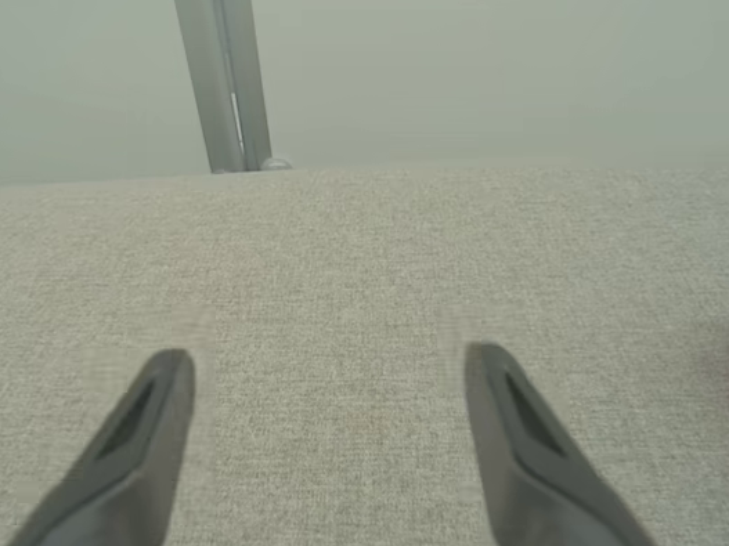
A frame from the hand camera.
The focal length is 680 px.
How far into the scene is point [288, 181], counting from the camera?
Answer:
42.7 cm
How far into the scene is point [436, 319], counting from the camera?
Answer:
28.2 cm
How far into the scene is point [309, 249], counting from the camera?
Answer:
33.5 cm
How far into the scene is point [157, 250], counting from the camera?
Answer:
34.0 cm
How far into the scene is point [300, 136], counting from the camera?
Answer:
75.8 cm
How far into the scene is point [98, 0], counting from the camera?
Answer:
66.7 cm
